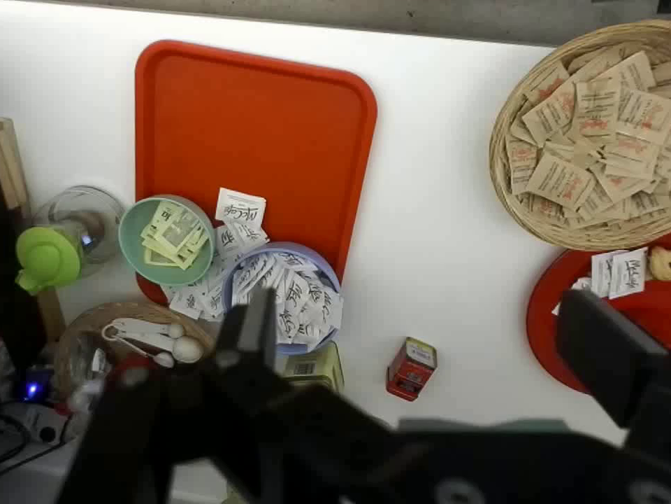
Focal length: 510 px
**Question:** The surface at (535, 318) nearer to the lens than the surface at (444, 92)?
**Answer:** no

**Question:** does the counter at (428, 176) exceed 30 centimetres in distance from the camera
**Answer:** yes

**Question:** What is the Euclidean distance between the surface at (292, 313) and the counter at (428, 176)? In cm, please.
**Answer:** about 23.8 centimetres

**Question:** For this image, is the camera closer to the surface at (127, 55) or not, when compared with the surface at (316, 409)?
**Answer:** no

